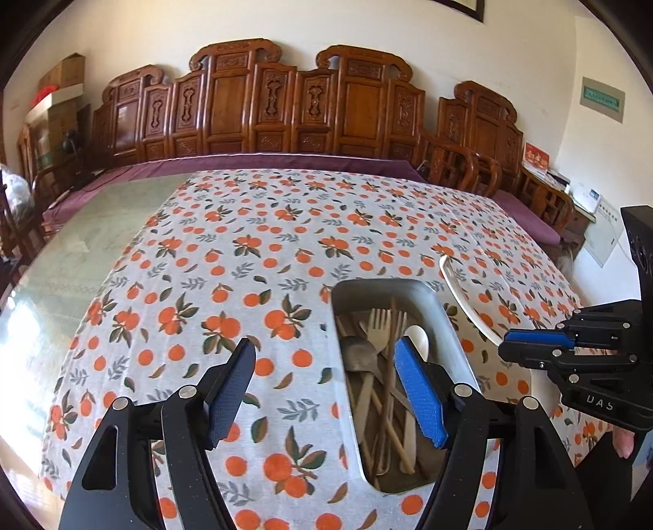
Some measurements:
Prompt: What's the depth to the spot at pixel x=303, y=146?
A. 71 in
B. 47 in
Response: B.

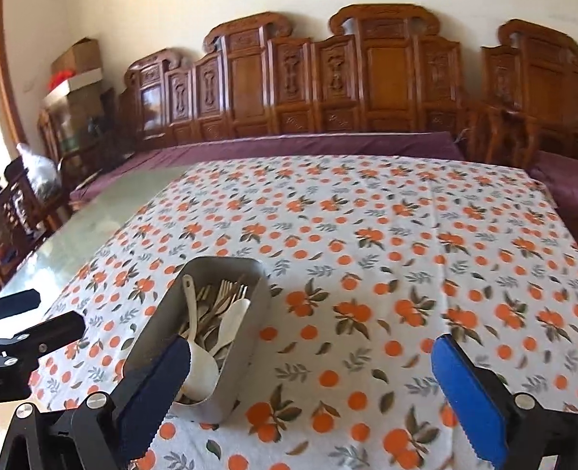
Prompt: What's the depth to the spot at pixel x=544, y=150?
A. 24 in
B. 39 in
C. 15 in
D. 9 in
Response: B.

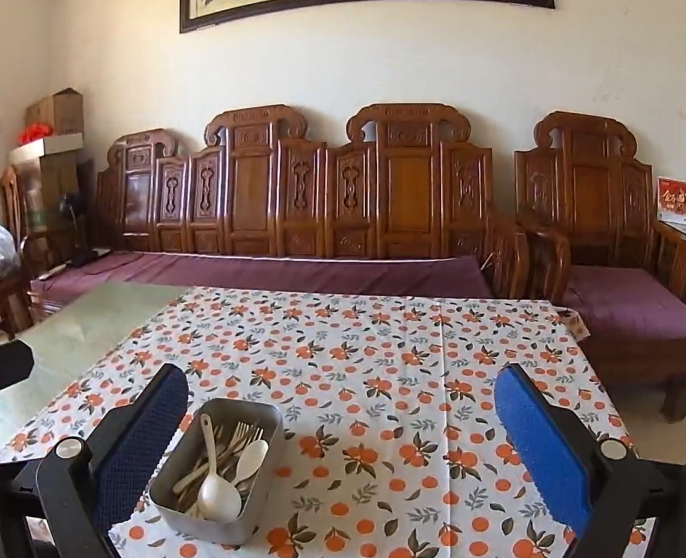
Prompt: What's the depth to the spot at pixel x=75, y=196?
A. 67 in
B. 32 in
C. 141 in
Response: A.

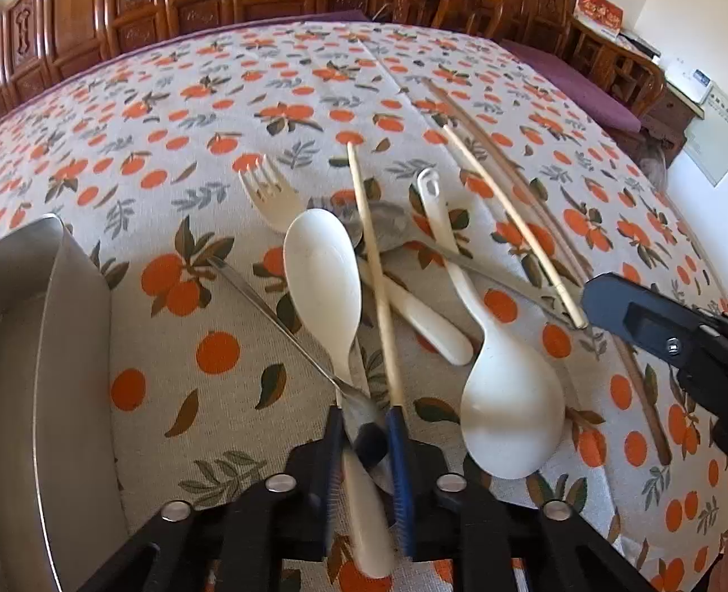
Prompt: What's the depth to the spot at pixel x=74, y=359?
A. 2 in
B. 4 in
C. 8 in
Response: B.

